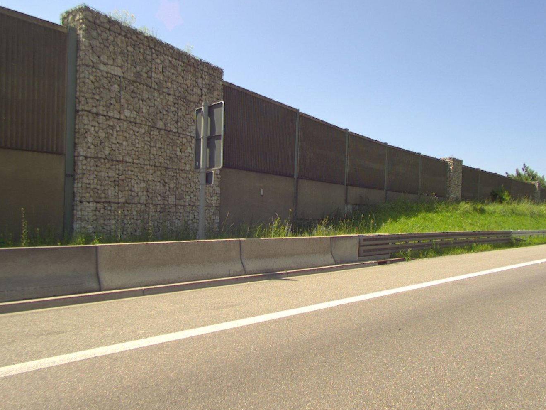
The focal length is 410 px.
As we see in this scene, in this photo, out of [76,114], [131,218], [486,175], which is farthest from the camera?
[486,175]

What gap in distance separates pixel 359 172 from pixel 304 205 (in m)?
5.94

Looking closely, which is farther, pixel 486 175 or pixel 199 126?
pixel 486 175

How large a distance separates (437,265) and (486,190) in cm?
3000

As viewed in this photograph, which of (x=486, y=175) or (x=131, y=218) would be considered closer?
(x=131, y=218)

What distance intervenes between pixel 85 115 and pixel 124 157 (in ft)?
4.52

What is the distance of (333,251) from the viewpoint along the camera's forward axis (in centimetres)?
1244

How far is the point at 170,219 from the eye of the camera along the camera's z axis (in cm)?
1163

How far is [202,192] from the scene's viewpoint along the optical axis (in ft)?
34.4

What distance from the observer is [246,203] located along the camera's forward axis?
593 inches

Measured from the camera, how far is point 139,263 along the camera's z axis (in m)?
8.17

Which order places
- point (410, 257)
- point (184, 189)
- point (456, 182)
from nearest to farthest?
point (184, 189), point (410, 257), point (456, 182)

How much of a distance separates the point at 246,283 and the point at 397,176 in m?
19.9

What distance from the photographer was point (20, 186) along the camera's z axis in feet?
27.9

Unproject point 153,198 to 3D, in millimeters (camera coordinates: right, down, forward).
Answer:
(-3251, -176, 11080)

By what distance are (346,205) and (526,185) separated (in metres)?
36.8

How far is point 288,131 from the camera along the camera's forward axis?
17113mm

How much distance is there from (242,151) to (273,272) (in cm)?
588

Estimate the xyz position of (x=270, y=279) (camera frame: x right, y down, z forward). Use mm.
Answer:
(-67, 1700, 9711)

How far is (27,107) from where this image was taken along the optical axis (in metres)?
8.64

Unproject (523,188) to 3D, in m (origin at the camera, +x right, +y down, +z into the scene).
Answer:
(28.08, -1.76, 47.89)

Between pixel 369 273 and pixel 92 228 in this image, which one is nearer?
pixel 92 228

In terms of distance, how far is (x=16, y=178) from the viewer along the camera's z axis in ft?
27.7
